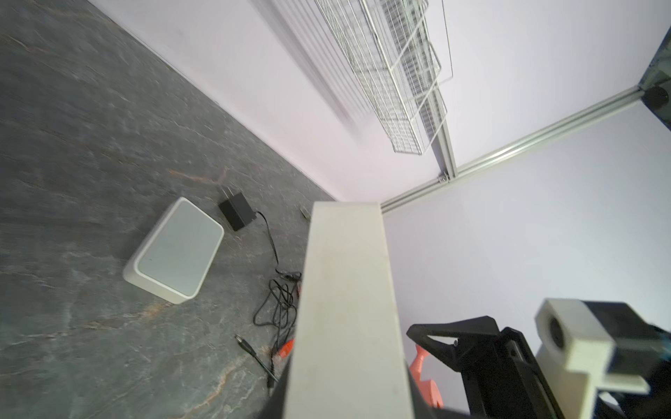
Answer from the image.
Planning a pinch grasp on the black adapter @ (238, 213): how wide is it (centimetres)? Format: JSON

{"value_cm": 3.9}

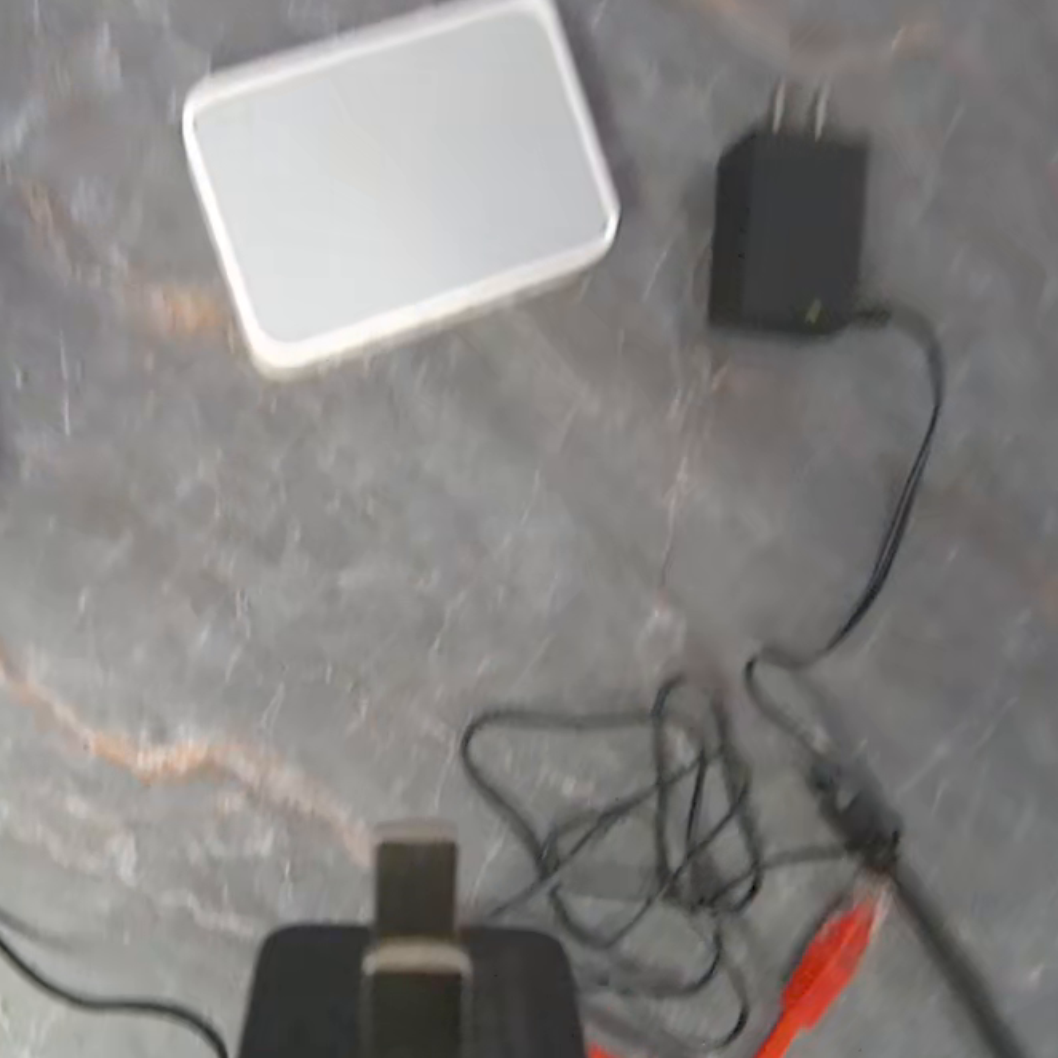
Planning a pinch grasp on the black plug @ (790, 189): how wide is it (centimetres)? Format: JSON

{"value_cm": 4.0}

